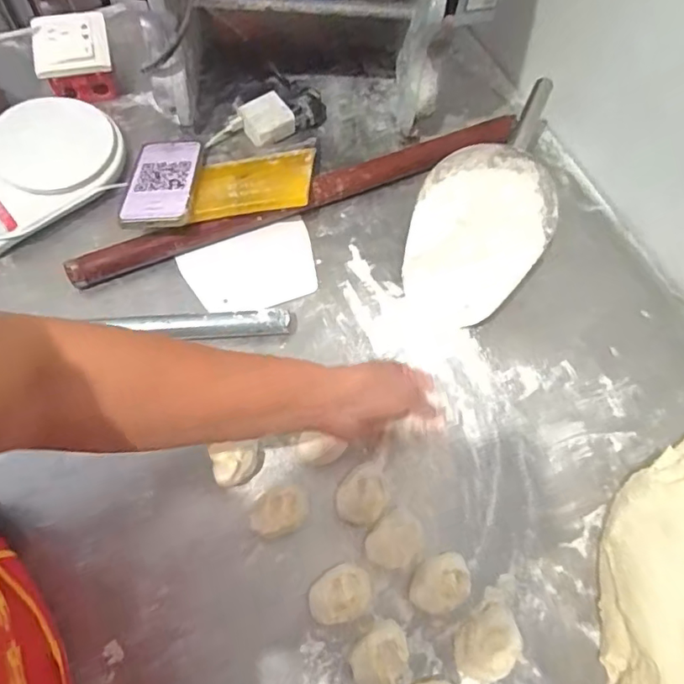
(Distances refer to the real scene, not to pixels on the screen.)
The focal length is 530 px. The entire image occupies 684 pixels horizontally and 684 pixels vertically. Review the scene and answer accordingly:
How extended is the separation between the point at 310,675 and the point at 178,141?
0.608m

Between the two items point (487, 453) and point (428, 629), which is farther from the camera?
point (487, 453)

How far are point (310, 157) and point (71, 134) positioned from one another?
0.958ft

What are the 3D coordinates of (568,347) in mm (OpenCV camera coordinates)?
(247, 8, 591)

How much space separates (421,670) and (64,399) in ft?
1.262

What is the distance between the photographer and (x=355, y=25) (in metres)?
0.724

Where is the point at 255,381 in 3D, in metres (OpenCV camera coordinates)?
(-0.060, 0.028, 0.361)

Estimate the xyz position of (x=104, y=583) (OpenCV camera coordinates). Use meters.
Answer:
(-0.219, 0.223, 0.458)

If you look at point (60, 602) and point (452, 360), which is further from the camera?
point (452, 360)

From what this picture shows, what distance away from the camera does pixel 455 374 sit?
56.8 cm

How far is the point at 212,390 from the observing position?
34.5 cm

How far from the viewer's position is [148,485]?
0.512m

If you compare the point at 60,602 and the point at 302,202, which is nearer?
the point at 60,602

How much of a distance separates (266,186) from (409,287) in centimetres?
19.6

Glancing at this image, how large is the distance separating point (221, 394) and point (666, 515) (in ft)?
1.322

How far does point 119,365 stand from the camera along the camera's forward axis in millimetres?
310

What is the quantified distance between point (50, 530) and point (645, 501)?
1.809ft

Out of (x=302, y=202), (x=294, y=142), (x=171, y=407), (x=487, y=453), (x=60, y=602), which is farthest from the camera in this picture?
(x=294, y=142)

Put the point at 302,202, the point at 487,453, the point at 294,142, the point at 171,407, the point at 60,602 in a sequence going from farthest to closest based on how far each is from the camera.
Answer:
the point at 294,142 > the point at 302,202 > the point at 487,453 > the point at 60,602 > the point at 171,407

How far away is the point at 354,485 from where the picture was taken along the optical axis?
487mm

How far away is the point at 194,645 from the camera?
449 mm

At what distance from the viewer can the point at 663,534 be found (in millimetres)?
460

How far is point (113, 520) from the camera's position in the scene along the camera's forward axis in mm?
488
